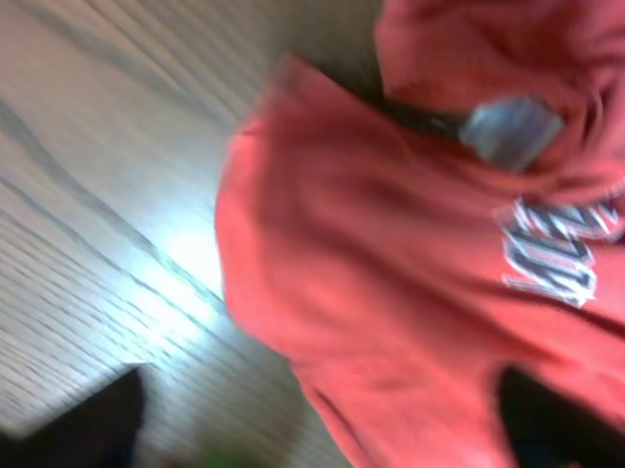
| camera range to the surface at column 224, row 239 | 0.203 m |
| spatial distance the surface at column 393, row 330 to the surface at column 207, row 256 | 0.100 m |
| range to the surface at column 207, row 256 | 0.205 m |
